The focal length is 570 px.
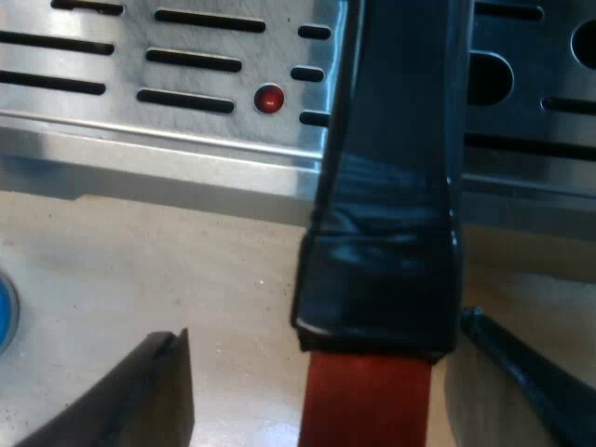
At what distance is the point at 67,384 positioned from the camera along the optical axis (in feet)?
0.835

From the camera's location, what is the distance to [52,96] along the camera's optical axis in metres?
0.213

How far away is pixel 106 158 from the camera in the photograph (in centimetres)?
21.1

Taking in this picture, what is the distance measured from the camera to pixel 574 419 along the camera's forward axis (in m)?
0.073

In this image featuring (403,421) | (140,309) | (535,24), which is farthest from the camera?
(140,309)

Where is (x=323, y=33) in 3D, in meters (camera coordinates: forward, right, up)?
(0.207, 0.006, 0.073)

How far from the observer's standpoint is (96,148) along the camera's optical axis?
0.211 metres

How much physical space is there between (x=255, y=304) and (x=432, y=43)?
6.93 inches

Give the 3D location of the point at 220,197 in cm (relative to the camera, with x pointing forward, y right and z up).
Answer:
(21.7, -3.3, 1.4)

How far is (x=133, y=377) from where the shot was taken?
0.098m

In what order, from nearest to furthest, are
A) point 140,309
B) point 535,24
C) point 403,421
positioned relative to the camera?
point 403,421
point 535,24
point 140,309

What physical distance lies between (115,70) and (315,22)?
0.249 ft

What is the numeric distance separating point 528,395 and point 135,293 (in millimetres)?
206

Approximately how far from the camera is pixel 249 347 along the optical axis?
24.9cm

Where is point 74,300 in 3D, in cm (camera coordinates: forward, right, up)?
(26.0, -10.5, -3.0)

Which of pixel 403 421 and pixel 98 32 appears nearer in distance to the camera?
pixel 403 421

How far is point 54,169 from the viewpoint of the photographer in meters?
0.220

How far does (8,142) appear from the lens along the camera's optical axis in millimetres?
215

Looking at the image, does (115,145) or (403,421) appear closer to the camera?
(403,421)

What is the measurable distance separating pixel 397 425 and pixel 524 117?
14.1 centimetres

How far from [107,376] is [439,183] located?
0.212 ft

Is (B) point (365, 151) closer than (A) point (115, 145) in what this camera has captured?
Yes

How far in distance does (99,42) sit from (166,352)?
15.0 centimetres
